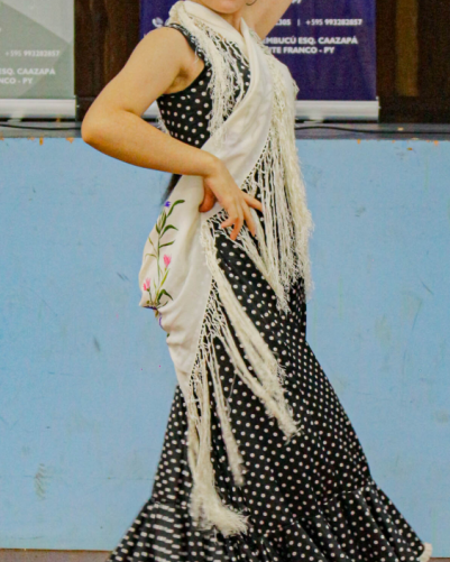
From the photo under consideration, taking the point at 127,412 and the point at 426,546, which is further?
the point at 127,412

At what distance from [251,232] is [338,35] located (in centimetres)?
330

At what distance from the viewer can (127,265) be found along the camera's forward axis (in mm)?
9670

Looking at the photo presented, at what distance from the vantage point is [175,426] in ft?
23.9

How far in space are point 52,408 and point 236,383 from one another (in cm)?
275

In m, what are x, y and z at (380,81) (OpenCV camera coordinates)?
(0.63, -0.80, 11.66)

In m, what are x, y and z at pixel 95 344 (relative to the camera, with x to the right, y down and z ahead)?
(-0.43, 0.21, 9.73)

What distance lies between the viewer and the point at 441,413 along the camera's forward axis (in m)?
9.54

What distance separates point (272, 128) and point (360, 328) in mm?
2381

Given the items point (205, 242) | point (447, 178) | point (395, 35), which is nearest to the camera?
point (205, 242)

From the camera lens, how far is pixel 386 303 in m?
9.50

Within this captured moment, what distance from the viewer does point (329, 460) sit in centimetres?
715

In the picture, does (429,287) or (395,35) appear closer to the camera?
(429,287)

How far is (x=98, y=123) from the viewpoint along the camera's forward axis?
6.82 m

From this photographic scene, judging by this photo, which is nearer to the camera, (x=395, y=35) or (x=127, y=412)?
(x=127, y=412)

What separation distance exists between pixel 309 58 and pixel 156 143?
360 centimetres

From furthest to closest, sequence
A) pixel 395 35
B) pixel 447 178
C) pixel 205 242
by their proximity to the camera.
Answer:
pixel 395 35, pixel 447 178, pixel 205 242

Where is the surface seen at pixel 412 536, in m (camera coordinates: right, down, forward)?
(0.48, 0.65, 7.40)

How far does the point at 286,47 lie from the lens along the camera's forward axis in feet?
34.0

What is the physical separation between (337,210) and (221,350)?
244 centimetres

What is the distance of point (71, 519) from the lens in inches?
387

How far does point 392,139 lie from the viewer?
9457mm

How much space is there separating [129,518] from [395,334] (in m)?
1.12
